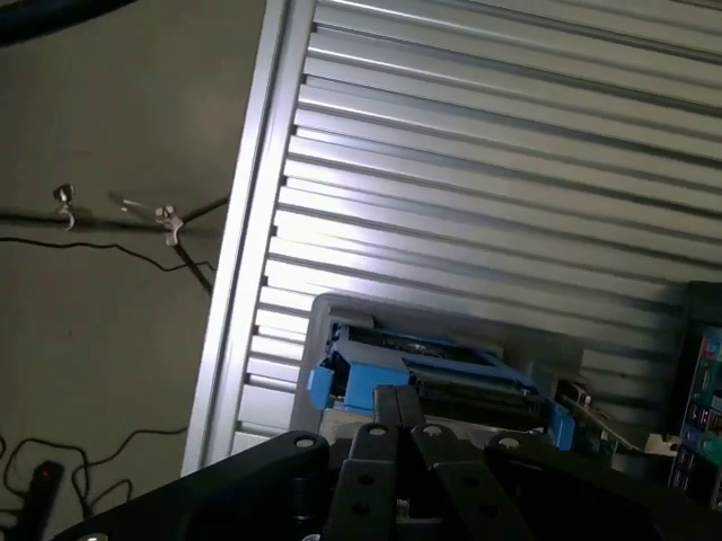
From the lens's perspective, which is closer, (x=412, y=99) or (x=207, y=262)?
(x=412, y=99)

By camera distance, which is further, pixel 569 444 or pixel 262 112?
pixel 262 112

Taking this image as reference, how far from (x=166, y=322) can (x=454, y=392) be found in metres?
1.20

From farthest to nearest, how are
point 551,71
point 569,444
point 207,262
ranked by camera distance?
point 207,262 > point 551,71 > point 569,444

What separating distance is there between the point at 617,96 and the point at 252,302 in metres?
0.33

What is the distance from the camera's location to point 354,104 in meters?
0.35

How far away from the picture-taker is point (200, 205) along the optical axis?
124.7cm

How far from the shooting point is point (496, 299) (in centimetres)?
35.4

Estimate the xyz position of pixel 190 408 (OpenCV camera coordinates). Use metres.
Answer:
(-0.479, 0.375, 1.241)

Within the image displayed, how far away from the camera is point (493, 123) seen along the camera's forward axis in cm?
34.7

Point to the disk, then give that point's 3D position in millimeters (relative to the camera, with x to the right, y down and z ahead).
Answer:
(433, 366), at (38, 47, 229)

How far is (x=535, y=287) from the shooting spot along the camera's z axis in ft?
1.16

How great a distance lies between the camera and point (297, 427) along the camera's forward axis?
13.72 inches

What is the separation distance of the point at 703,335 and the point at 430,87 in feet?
0.93

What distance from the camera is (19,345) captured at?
127.3 cm

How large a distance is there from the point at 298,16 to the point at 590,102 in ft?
0.78

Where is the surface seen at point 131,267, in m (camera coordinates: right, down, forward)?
(-0.648, -0.022, 1.249)

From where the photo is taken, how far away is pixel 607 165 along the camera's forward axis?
34.9 cm
